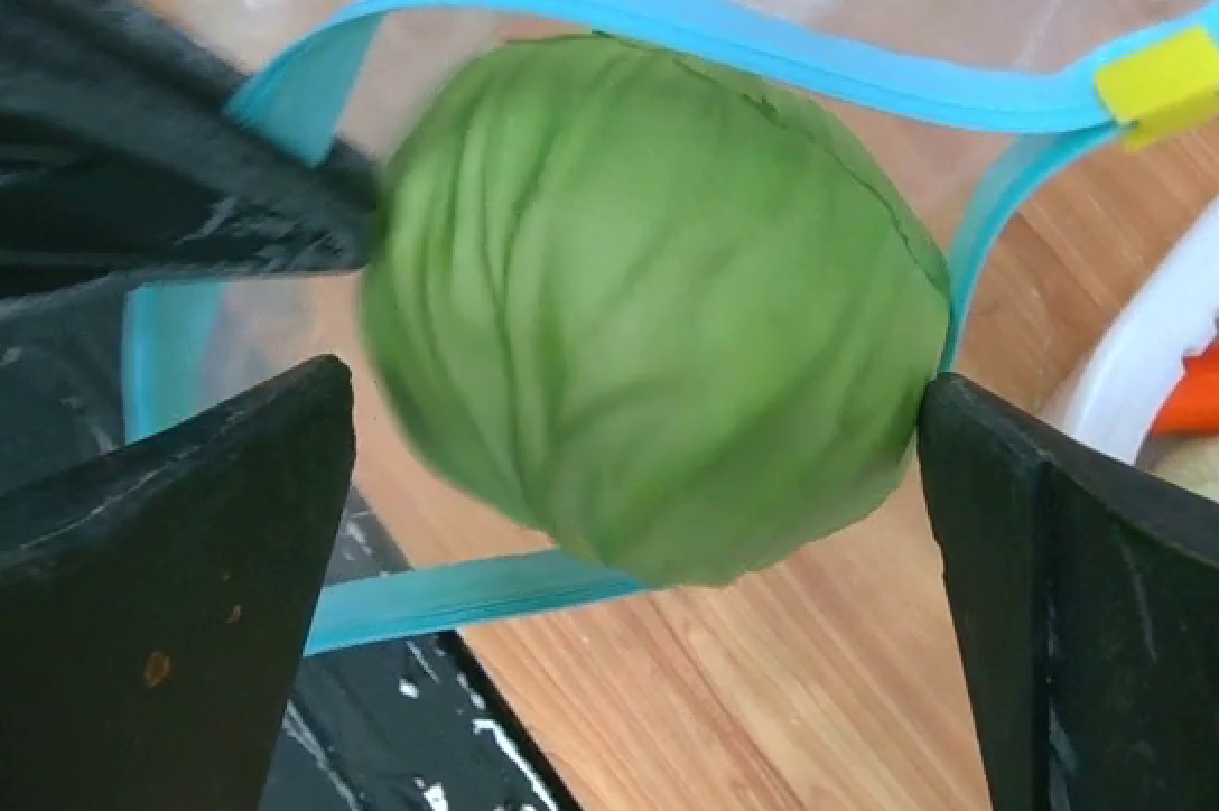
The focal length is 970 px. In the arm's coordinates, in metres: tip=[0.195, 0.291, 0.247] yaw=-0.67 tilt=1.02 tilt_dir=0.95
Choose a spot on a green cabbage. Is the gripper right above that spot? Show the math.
Green cabbage: at (657, 301)
Spot straight below the gripper: (633, 383)
Offset right in the picture ≈ 0.008 m
Offset up in the picture ≈ 0.010 m
Picture right, in the arm's axes = (cos(yaw), sin(yaw)) = (cos(-0.67), sin(-0.67)) = (0.784, -0.621)
Picture up, in the arm's axes = (-sin(yaw), cos(yaw)) = (0.621, 0.784)
Move = offset right × picture right + offset up × picture up = 0.008 × (0.784, -0.621) + 0.010 × (0.621, 0.784) = (0.012, 0.003) m
Target = tip + move = (0.195, 0.291) + (0.012, 0.003) = (0.207, 0.294) m
Distance to move = √(0.012² + 0.003²) = 0.012 m
Lined up (within 0.02 m)? 0.012 < 0.02, so yes
